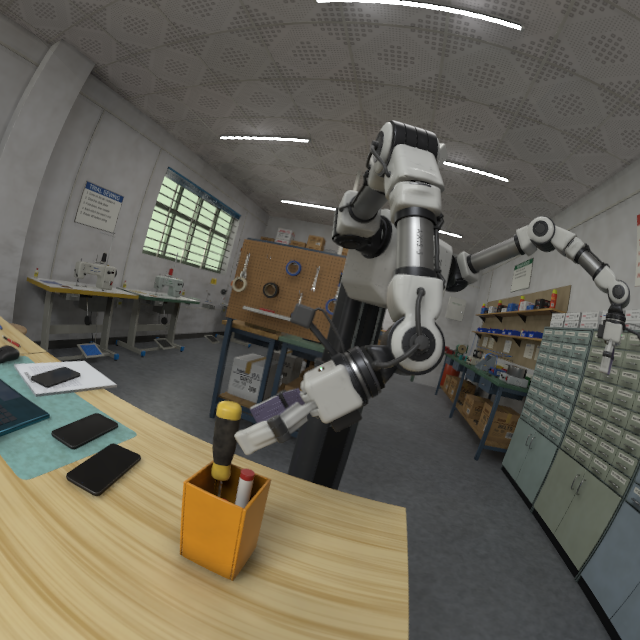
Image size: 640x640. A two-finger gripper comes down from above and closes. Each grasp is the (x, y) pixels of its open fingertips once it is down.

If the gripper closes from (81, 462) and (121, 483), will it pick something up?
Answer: Yes

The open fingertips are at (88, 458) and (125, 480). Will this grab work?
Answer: Yes

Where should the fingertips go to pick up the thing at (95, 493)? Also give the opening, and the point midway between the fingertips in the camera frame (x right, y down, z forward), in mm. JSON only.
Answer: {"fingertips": [[93, 454], [130, 474]], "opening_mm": 89, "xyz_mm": [-368, 254, 439]}

